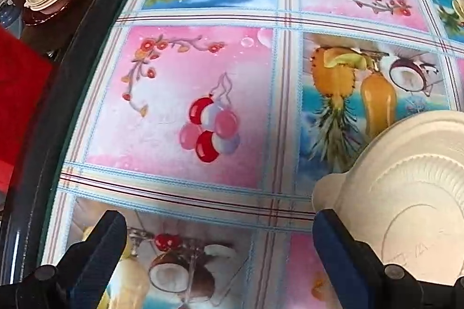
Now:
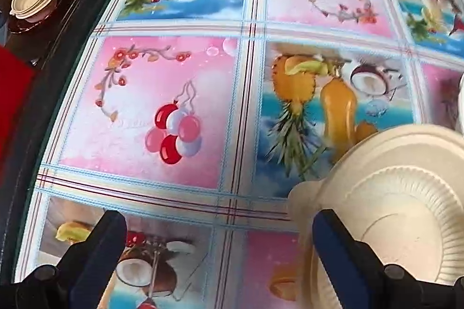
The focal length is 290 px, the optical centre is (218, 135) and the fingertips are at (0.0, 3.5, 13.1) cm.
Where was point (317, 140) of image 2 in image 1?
[359, 137]
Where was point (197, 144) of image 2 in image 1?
[235, 141]
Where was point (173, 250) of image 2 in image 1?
[212, 254]
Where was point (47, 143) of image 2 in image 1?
[71, 140]
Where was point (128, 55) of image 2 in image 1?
[157, 46]
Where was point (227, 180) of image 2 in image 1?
[268, 179]
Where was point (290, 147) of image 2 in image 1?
[332, 144]
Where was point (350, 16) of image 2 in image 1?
[385, 8]
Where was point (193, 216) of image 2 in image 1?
[233, 218]
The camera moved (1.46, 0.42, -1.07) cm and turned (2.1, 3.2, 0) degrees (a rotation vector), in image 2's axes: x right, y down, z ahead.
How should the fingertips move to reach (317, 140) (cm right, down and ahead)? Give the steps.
Same point in image 1: (359, 137)
Lens distortion: too large to triangulate
Estimated depth ≈ 18.7 cm
Right of the camera ≈ 6.7 cm
Down from the camera ≈ 0.3 cm
Offset = (right, down, depth) - fingertips = (6.7, 0.3, 18.7) - (0.0, 3.5, 13.1) = (6.7, -3.2, 5.6) cm
Between the fingers? no
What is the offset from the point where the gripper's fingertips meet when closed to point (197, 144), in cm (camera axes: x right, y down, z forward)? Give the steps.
Same point in image 1: (235, 141)
Lens distortion: small
Without the rotation = (235, 141) rotated by (-2.1, -3.2, 0) degrees = (219, 152)
Disparity in x = 219 - 197 = 22 px
Pixels from centre = 219 - 218 = 1 px
Depth = (focal length * move right - pixels from centre * move ahead) / disparity = (290 * 1.46 - 1 * (-1.07)) / 22 = (423.4 - (-1.07)) / 22 = 424.47 / 22 = 19.3 cm
Right of the camera = (x - centre x) * depth / focal length = (197 - 218) * 19.3 / 290 = -1.4 cm
Down from the camera = (y - centre y) * depth / focal length = (144 - 135) * 19.3 / 290 = 0.6 cm
Offset = (right, down, depth) - fingertips = (-1.4, 0.6, 19.3) - (0.0, 3.5, 13.1) = (-1.4, -2.9, 6.2) cm
Between the fingers? no
